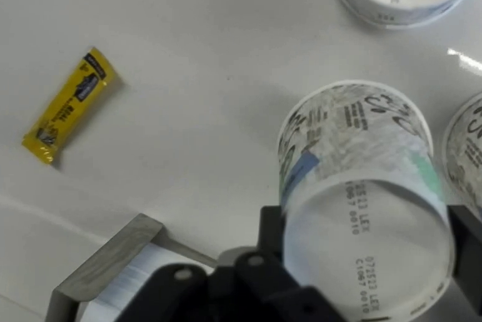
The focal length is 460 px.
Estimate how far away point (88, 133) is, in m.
0.365
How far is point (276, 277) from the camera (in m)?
0.114
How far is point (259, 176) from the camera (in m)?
0.349
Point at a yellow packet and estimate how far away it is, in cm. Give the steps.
Location: (94, 74)
Edge pixels: (56, 95), (82, 114)
Size in pixels = sqrt((82 - 56)^2 + (114 - 95)^2) = 32 px
Actual size: about 2.5 cm
Distance = focal length * actual size / size in pixels = 460 * 2.5 / 32 = 35.9 cm
